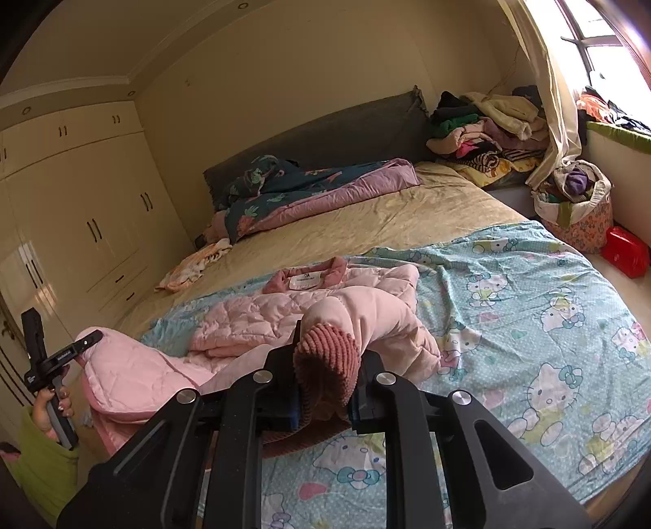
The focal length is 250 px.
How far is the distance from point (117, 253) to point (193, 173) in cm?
122.6

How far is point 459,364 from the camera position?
0.974 ft

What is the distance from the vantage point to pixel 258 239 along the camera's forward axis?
1384 millimetres

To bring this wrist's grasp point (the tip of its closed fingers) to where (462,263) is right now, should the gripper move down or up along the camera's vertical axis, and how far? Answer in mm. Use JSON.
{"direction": "up", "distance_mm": 44}

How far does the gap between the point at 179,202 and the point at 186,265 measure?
183.4 cm

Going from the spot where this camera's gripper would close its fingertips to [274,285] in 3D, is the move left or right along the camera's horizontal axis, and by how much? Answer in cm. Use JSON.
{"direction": "left", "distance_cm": 13.4}

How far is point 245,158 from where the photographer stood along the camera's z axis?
6.878 feet

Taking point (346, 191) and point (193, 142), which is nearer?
point (346, 191)

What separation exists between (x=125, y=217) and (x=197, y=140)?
44.80 inches

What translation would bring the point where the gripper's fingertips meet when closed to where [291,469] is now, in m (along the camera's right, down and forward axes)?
(-0.043, 0.226, 0.113)

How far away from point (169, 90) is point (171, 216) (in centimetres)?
159.1

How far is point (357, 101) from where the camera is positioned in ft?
6.104

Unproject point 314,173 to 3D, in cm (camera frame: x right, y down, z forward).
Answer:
(-6.2, -61.3, 155.9)

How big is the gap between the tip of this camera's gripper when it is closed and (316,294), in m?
0.376

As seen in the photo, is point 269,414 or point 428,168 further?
point 428,168

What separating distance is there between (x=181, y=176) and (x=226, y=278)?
2197 mm

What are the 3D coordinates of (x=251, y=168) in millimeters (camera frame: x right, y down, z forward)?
(-512, -699, 1629)

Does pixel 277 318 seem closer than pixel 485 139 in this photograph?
Yes

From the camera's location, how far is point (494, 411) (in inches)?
8.37

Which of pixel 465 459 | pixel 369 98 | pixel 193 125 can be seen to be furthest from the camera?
pixel 193 125

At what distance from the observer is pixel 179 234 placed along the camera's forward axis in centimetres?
270.0

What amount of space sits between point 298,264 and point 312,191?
700 mm

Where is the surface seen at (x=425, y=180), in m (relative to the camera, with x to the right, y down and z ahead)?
(0.547, -0.463, 1.210)

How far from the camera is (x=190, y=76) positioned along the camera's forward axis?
1.854m

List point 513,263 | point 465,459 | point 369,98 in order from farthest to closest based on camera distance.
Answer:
point 369,98, point 513,263, point 465,459

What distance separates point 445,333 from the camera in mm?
367

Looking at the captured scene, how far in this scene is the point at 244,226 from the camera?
1482 millimetres
